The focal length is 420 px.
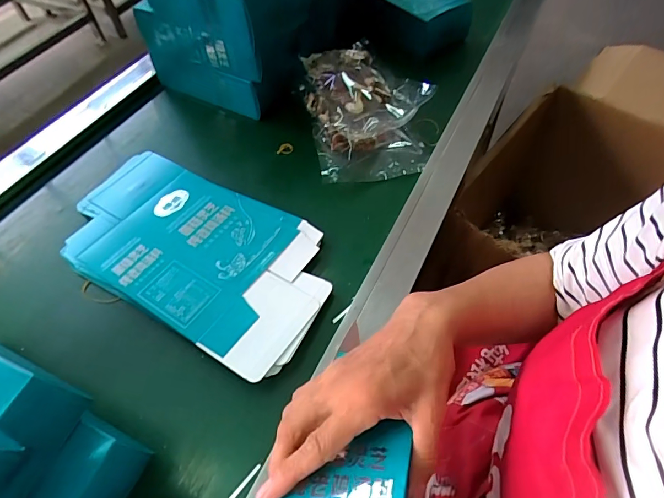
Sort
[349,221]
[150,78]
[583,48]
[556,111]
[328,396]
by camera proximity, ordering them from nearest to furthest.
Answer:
[328,396] < [349,221] < [150,78] < [556,111] < [583,48]

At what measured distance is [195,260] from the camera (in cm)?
55.9

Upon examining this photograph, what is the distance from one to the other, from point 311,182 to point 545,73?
3.157 ft

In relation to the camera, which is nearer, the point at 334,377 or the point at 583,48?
the point at 334,377

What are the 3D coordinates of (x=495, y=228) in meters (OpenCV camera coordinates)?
(0.473, -0.058, 1.187)

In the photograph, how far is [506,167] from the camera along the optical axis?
3.344 ft

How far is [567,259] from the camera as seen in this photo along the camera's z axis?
362mm

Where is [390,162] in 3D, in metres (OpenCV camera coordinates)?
(0.093, -0.136, 0.657)

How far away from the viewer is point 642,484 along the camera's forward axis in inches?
7.90

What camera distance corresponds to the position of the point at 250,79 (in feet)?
2.245

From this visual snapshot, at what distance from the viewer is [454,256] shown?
0.764 m

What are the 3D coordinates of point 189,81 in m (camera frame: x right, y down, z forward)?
(-0.253, -0.297, 0.755)

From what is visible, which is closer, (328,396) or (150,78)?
(328,396)

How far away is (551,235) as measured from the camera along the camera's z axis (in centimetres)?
113.1

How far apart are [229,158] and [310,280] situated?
319 mm

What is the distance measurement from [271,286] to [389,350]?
0.921 ft

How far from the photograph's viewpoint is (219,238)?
586 millimetres

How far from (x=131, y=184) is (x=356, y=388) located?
0.532 m

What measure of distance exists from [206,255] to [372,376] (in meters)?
0.364

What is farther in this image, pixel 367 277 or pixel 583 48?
pixel 583 48

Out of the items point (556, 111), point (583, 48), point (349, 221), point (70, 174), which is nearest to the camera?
point (349, 221)

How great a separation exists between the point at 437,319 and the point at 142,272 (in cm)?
40.8

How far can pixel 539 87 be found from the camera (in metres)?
1.241
